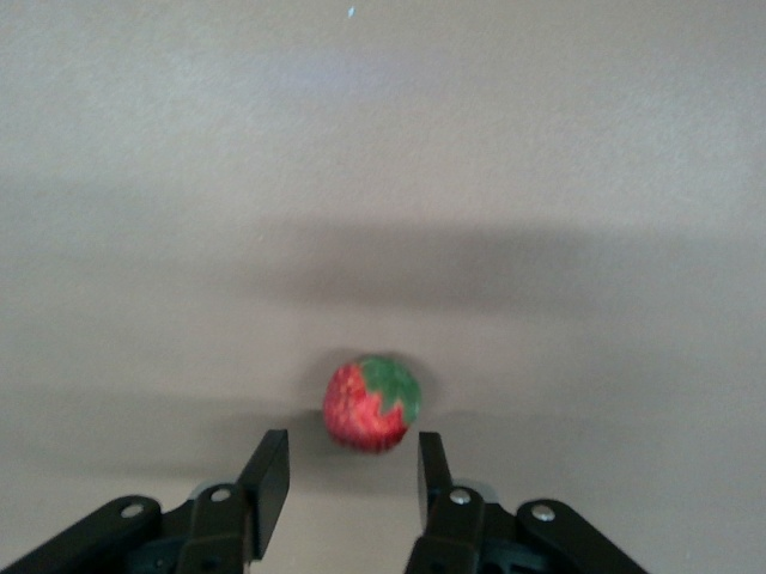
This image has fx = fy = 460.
the small red strawberry distance from fingertips (centimeters)	2.6
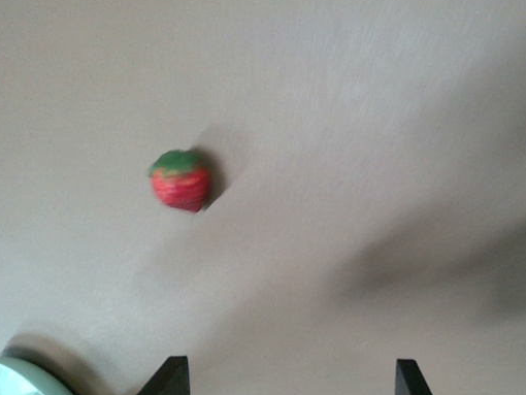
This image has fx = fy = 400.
the pale mint-green plate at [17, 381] distance from fingertips (centimeters)	41.2
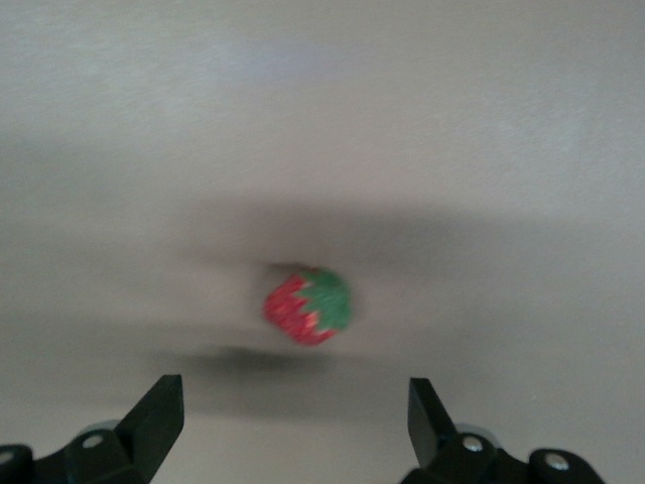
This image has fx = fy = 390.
the small red strawberry distance from fingertips (centimeters)	3.3
